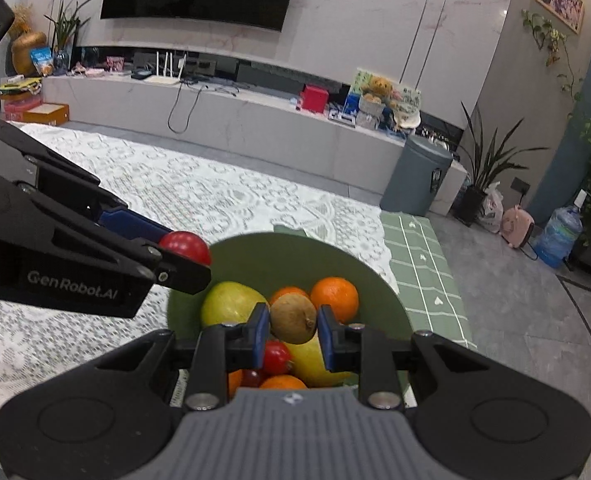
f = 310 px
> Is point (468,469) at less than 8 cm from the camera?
Yes
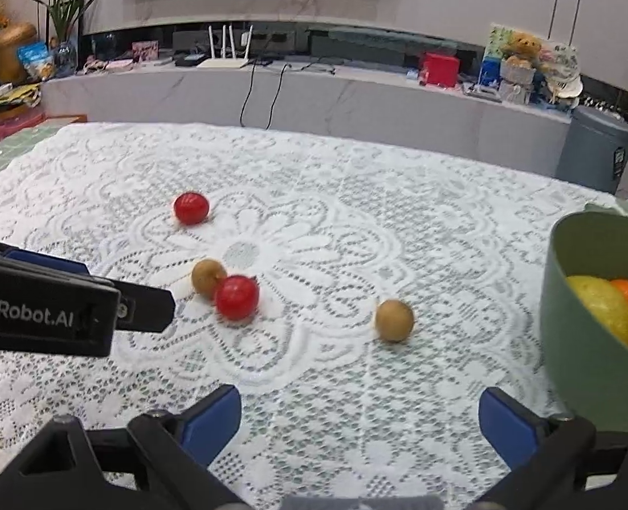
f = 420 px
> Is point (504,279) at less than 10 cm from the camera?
No
